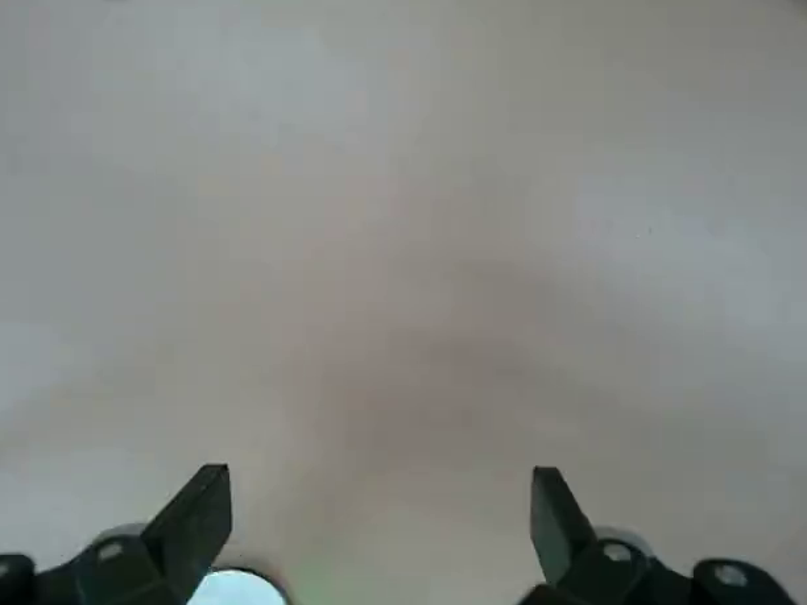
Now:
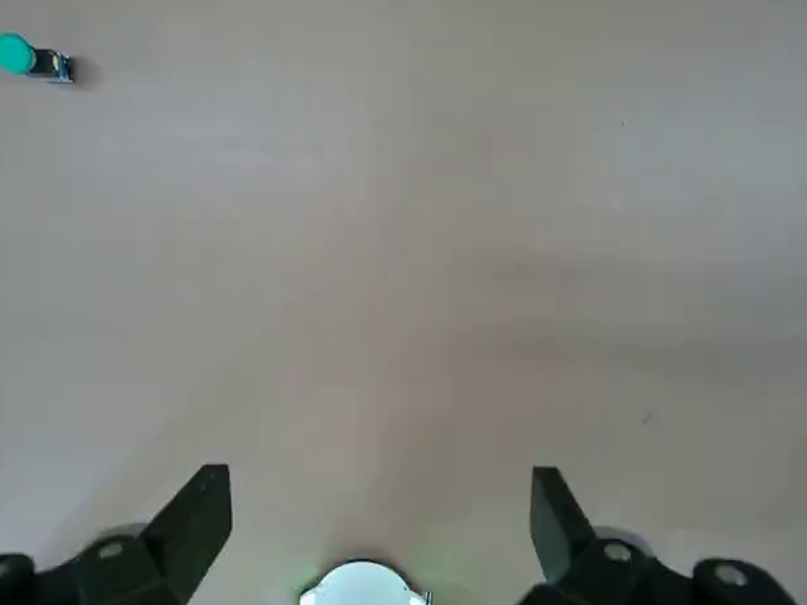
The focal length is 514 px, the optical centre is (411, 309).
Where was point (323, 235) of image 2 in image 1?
[317, 243]
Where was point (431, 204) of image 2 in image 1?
[437, 247]
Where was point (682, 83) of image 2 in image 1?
[716, 208]
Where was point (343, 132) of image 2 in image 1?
[370, 146]
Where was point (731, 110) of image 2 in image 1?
[752, 248]
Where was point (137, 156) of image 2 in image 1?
[144, 98]
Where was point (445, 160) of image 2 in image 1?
[464, 207]
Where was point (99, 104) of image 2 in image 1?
[118, 30]
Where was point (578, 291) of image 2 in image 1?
[553, 376]
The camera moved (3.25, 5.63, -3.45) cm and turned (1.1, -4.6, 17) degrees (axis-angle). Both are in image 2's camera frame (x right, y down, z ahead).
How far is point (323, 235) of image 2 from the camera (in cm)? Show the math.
Same point in image 1: (317, 243)
Lens distortion: small
Without the rotation = (317, 243) rotated by (-1.1, 4.6, -17) degrees = (345, 278)
Parallax in y = 278 - 235 = 43 px
Pixels from centre = 278 - 309 = -31 px
Depth = (focal length * move down - pixels from centre * move ahead) / parallax = (514 * 5.63 - (-31) * (-3.45)) / 43 = (2893.82 - 106.95) / 43 = 2786.87 / 43 = 64.8 cm
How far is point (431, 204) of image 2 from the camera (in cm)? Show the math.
Same point in image 1: (437, 247)
Lens distortion: small
Without the rotation = (437, 247) rotated by (-1.1, 4.6, -17) degrees = (460, 246)
Parallax in y = 246 - 204 = 42 px
Pixels from centre = 246 - 309 = -63 px
Depth = (focal length * move down - pixels from centre * move ahead) / parallax = (514 * 5.63 - (-63) * (-3.45)) / 42 = (2893.82 - 217.35) / 42 = 2676.47 / 42 = 63.7 cm
